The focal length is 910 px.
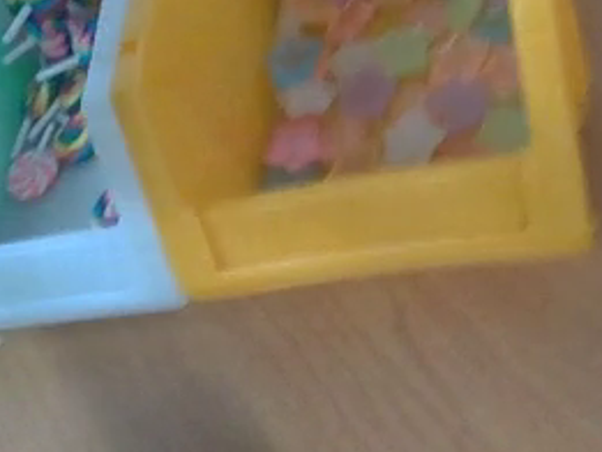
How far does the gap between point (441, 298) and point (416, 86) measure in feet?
0.244

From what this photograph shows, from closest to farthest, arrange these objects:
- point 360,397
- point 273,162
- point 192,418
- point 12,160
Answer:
point 360,397 < point 192,418 < point 273,162 < point 12,160

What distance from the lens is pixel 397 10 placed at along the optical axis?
317 mm

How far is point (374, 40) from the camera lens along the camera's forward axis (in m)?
0.317

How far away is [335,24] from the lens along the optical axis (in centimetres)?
32.5

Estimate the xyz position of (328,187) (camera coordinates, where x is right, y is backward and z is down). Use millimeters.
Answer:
(8, -251, -11)

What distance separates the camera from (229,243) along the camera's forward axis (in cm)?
26.3

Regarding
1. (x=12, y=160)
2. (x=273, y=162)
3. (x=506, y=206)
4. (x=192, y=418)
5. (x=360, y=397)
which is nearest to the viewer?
(x=506, y=206)

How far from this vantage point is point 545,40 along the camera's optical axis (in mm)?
214

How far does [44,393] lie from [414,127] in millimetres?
158

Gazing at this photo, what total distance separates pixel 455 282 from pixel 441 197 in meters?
0.042

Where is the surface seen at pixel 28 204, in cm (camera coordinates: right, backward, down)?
(-11.0, -36.3, -0.9)

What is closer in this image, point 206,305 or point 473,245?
point 473,245

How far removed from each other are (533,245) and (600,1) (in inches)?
4.30

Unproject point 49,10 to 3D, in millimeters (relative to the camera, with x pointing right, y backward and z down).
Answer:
(-107, -380, -92)

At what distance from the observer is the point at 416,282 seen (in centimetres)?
27.8

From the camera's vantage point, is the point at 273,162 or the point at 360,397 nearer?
the point at 360,397

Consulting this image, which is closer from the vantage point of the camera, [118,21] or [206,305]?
[118,21]

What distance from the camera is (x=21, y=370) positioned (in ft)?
1.078

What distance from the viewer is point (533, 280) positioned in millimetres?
262

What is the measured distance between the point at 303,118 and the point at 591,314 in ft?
0.386

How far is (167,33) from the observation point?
0.271 metres

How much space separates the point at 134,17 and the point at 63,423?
0.458 feet
